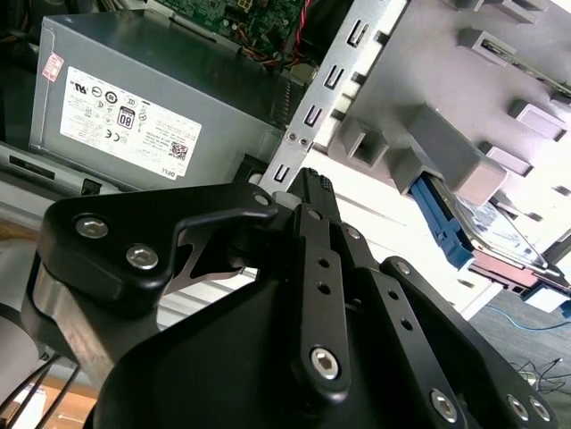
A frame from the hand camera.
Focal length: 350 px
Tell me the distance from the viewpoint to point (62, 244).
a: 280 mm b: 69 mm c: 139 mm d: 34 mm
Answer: b
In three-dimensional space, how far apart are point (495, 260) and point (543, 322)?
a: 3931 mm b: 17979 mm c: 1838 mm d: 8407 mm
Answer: c
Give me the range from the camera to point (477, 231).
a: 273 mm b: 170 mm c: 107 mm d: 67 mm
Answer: a
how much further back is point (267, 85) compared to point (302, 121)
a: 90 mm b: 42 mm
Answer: a
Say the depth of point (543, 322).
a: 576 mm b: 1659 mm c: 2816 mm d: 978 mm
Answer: b
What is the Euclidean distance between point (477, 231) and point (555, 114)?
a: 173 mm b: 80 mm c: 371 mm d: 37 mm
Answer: a
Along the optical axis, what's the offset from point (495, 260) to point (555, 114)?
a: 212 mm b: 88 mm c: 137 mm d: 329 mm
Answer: b
